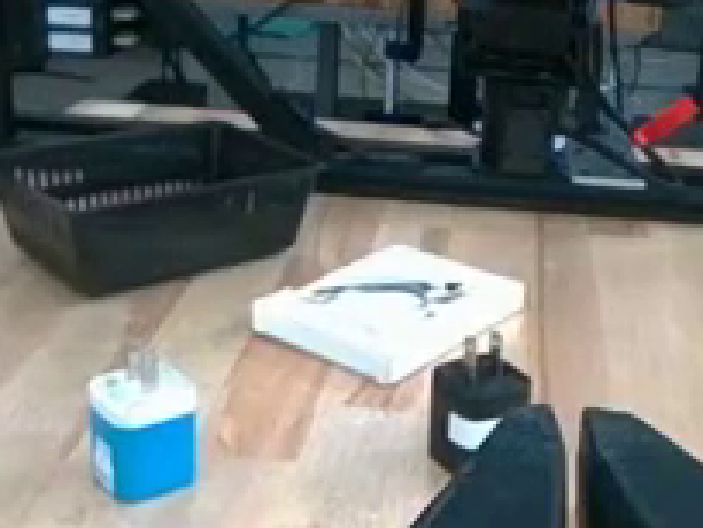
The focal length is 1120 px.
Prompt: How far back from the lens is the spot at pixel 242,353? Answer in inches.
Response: 21 inches

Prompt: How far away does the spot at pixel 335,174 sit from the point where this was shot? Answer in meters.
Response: 0.76 meters

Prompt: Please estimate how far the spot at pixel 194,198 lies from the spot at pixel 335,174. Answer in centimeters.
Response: 17 centimeters

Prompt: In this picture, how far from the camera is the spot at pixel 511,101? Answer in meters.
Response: 0.73 meters

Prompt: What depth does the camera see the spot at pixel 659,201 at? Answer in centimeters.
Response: 72 centimeters

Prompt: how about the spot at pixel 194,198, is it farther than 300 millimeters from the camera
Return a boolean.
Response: true

